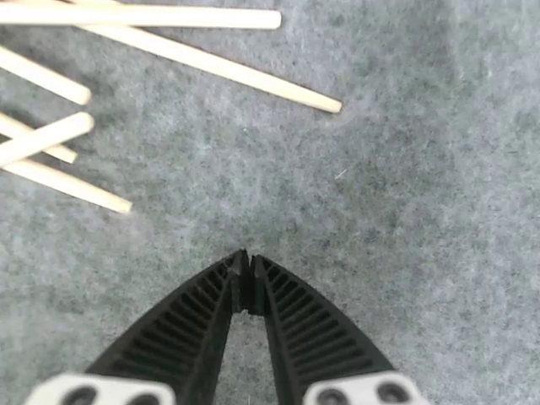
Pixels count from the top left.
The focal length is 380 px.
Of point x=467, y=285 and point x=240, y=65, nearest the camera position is point x=240, y=65.
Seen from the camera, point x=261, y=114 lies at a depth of 13.1 cm.
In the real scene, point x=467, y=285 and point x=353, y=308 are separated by 4.8 cm, point to point.
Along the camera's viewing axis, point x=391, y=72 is 13.8 cm out.
